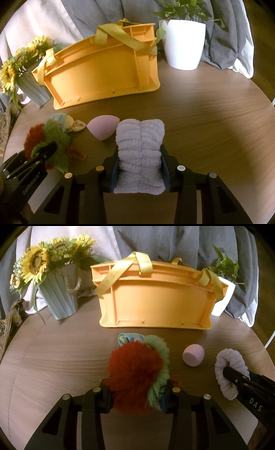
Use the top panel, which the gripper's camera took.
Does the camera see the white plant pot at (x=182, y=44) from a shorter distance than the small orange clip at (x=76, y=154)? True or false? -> False
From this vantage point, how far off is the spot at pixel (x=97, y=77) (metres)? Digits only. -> 0.21
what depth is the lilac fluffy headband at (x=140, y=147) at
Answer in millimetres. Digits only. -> 96
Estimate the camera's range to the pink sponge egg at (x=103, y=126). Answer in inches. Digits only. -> 6
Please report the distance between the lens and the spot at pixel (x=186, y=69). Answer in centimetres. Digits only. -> 29
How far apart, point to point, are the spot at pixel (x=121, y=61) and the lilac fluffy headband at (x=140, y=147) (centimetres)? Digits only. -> 16
